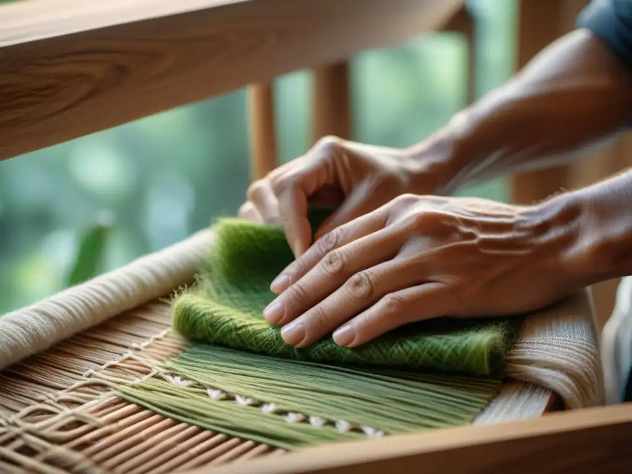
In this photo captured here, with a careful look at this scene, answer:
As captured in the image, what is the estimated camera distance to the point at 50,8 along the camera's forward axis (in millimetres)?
735

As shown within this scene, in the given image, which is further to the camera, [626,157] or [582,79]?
[626,157]

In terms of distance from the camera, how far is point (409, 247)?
586mm

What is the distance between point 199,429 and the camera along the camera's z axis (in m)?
0.50

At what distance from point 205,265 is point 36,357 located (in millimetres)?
203

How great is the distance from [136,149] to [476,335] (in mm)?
1286

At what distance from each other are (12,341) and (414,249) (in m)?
0.34

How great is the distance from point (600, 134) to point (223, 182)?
42.1 inches

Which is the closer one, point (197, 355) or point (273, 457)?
point (273, 457)

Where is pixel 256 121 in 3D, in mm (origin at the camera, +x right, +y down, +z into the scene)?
(-89, -172, 1035)

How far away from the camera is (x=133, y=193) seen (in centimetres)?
168

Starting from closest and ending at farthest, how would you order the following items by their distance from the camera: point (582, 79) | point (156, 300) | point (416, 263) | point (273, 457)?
point (273, 457) → point (416, 263) → point (156, 300) → point (582, 79)

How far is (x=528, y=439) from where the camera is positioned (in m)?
0.40

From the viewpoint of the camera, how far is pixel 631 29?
0.83m

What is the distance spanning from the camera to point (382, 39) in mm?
1060

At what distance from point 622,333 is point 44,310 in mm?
624

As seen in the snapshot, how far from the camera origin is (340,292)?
1.87 ft

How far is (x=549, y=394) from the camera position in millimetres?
502

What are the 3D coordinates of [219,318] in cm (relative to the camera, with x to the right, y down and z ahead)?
(-8, 7, 60)

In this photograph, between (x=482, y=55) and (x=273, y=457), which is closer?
(x=273, y=457)

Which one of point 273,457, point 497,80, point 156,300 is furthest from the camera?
point 497,80

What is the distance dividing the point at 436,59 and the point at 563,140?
98 centimetres

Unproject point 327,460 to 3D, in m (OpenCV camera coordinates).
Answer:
(0.01, 0.12, 0.38)
